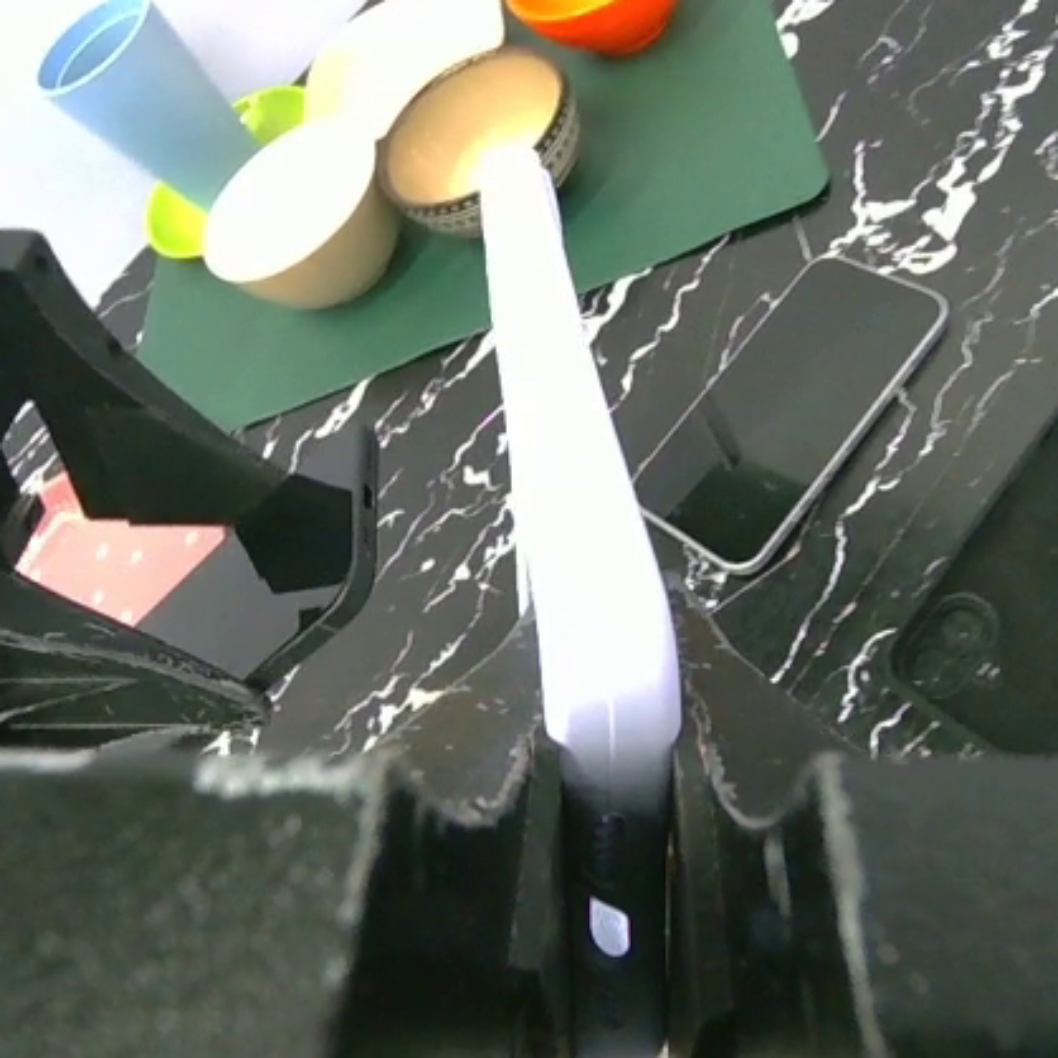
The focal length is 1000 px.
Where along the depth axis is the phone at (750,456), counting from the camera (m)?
0.413m

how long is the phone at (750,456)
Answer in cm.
14.5cm

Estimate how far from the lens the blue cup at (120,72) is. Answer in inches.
22.4in

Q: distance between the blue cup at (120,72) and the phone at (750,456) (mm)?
439mm

